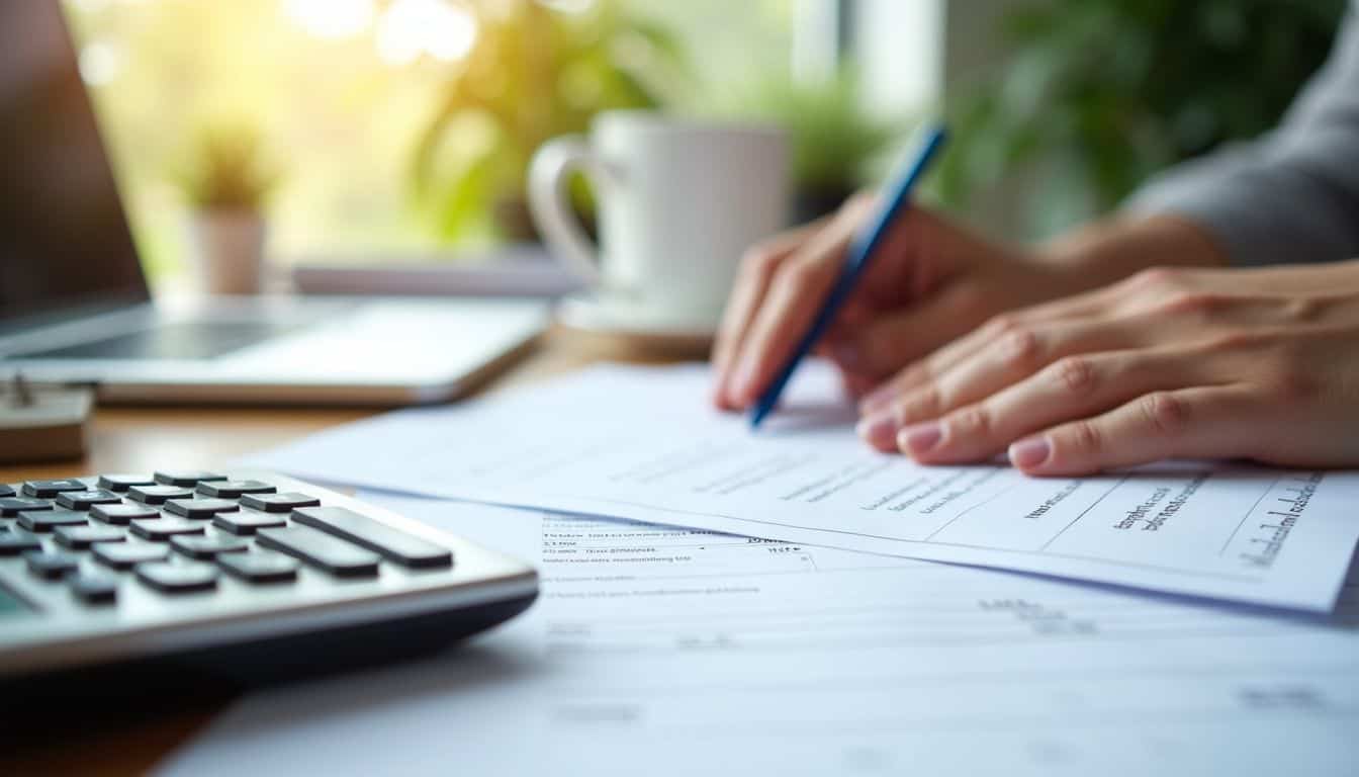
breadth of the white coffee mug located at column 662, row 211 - 117 millimetres
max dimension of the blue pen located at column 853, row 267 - 136 millimetres
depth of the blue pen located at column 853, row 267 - 619 millimetres
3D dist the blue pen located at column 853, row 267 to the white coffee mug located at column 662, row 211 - 154 millimetres
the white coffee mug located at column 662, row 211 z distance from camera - 749 millimetres
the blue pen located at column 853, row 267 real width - 7 millimetres
